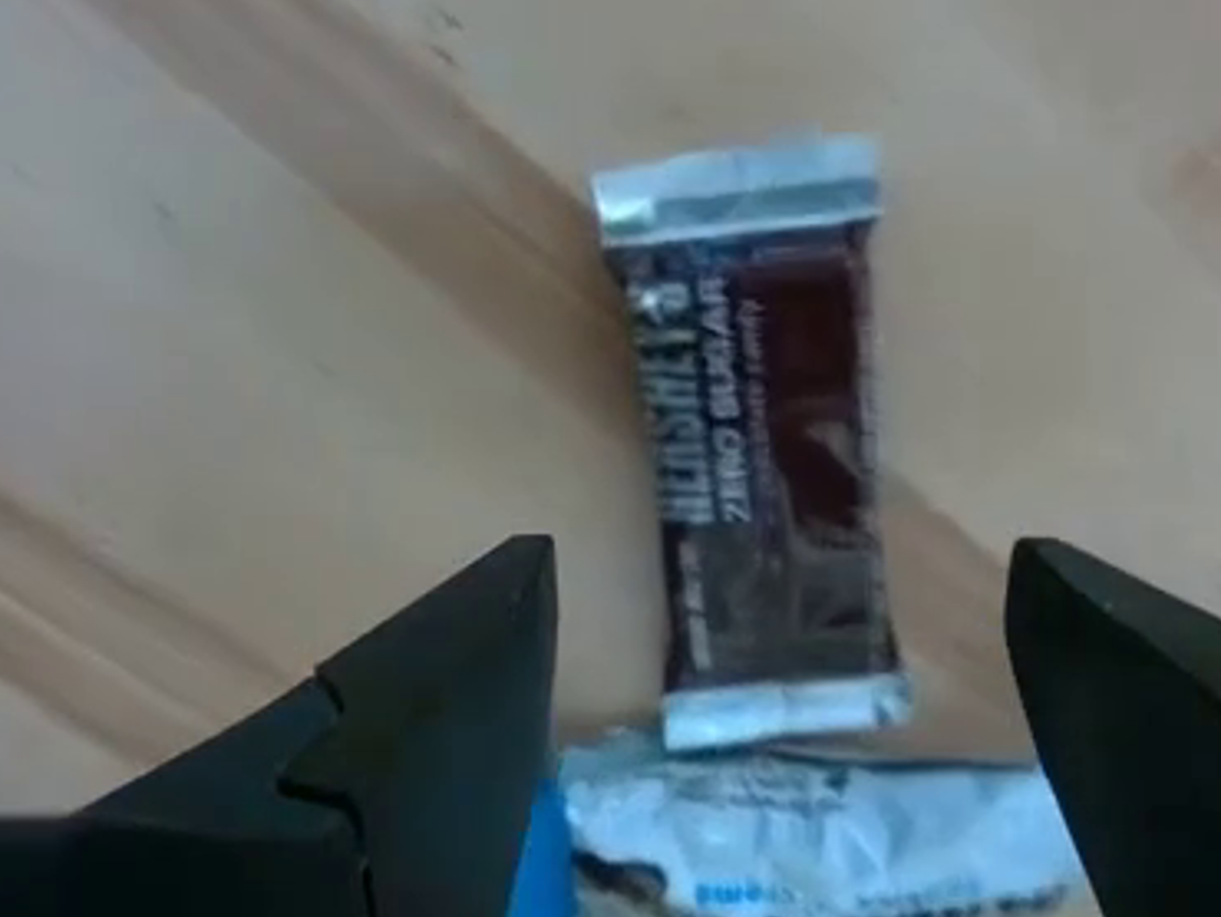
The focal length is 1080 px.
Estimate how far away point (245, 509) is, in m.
0.136
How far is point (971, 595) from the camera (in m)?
0.143
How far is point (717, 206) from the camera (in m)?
0.120
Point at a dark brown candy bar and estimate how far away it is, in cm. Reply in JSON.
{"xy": [734, 225], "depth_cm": 12.0}
